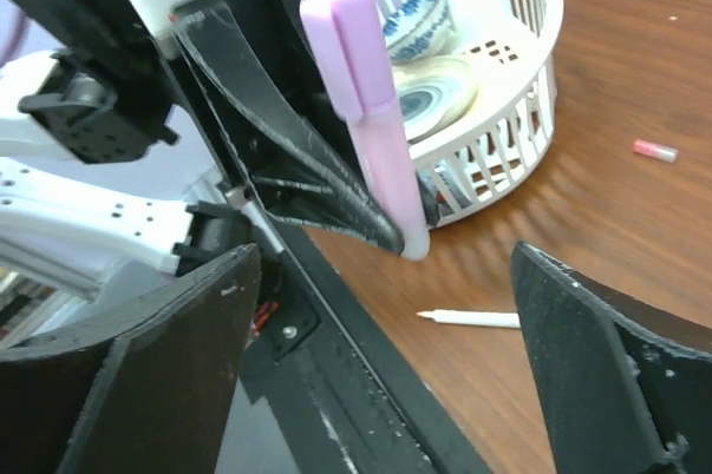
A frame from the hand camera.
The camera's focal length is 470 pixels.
If the white pen @ <452, 317> and the pink pen @ <339, 13> were packed in a box in reverse order from how the photo shows them, which side would the pink pen @ <339, 13> be on, left or right?
right
Seen by the camera, which item is not farther left, the pink pen @ <339, 13> or the white pen @ <452, 317>?
the white pen
A scan reads the image's pixels row by row starting from the top. Which does it reach first, the pink pen @ <339, 13> or the white pen @ <452, 317>?
the pink pen
